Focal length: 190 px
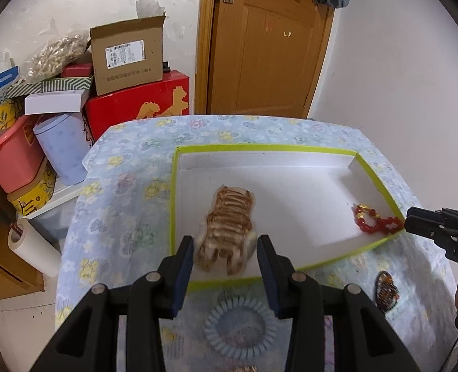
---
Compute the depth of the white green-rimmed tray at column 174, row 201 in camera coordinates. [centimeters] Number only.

16.1

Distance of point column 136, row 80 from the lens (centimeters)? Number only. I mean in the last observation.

52.4

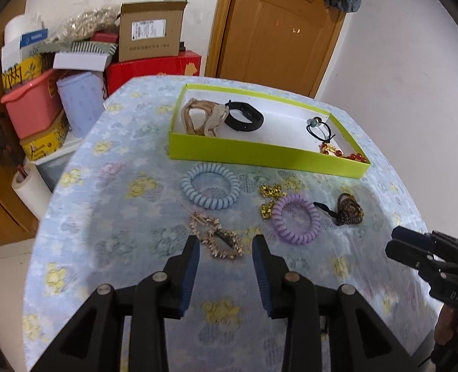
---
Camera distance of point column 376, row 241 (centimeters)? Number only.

17.5

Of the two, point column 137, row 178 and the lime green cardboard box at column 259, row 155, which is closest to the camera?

point column 137, row 178

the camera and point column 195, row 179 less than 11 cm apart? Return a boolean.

false

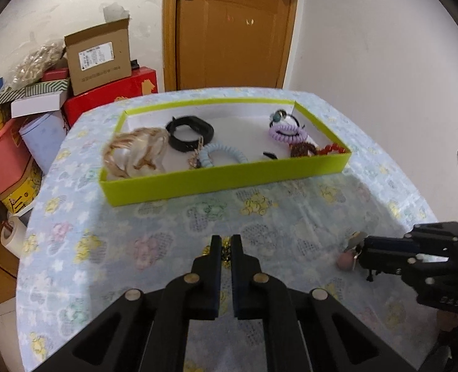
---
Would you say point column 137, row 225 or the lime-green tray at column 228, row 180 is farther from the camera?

lime-green tray at column 228, row 180

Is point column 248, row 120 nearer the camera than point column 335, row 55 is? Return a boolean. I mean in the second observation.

true

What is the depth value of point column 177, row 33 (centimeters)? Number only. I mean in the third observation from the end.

58.6

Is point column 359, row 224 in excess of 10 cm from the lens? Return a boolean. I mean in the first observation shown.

true

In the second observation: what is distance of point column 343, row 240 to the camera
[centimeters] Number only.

16.8

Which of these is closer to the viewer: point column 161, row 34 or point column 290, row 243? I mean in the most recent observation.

point column 290, row 243

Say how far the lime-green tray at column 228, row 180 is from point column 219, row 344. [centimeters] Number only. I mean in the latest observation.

13.6

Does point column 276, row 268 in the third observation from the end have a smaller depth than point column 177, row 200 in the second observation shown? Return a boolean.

true

